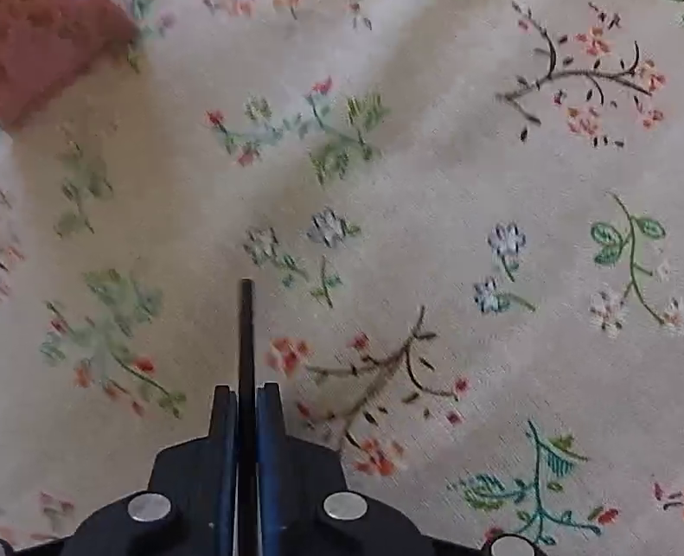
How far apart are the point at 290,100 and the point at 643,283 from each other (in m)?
0.111

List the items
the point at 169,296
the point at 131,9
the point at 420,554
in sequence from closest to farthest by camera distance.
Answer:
1. the point at 420,554
2. the point at 169,296
3. the point at 131,9

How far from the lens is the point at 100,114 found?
161 millimetres

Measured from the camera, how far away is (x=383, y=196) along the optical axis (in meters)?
0.139

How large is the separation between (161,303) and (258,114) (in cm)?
6.2

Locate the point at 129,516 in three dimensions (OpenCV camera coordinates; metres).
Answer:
(-0.031, 0.037, 0.071)

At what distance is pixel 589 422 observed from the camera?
0.388 ft

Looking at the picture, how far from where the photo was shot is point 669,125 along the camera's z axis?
0.130 metres

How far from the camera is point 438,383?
12.7 centimetres

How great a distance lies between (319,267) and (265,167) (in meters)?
0.033

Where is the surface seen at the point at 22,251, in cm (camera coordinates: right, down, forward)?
(-10.7, -0.9, 15.6)

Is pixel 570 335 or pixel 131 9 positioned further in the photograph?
pixel 131 9

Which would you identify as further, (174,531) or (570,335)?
(570,335)

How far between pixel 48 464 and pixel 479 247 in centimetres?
14.0

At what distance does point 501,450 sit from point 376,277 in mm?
54

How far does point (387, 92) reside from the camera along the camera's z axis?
0.476ft

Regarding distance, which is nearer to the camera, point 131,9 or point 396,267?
point 396,267

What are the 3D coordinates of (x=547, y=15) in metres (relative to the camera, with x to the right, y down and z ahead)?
(0.067, -0.079, 0.142)

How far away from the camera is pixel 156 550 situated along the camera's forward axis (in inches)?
2.70

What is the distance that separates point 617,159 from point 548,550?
102 mm

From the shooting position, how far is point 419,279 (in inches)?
5.26

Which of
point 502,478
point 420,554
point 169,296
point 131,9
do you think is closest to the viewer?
point 420,554

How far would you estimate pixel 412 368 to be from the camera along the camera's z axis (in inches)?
5.09
